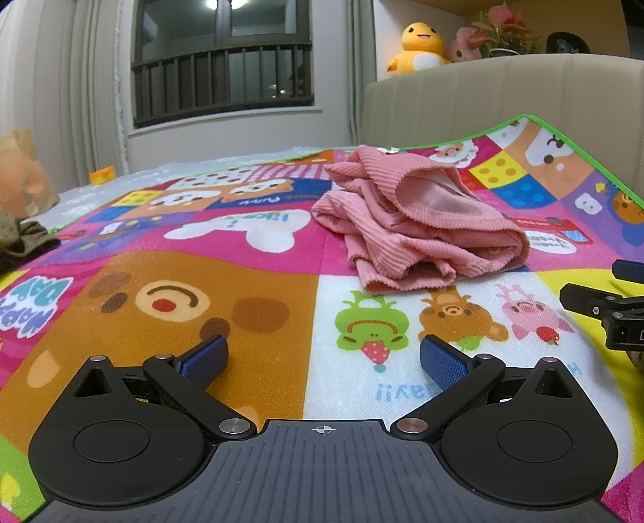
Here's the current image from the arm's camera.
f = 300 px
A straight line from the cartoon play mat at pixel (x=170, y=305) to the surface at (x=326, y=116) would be 215.7 cm long.
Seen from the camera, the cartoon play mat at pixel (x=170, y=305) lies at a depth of 16.4 cm.
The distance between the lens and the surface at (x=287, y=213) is 32.7 cm.
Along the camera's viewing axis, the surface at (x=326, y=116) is 200.9 cm out.
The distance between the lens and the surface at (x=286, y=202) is 41.7 cm.
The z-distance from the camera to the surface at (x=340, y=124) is 205.0 cm.
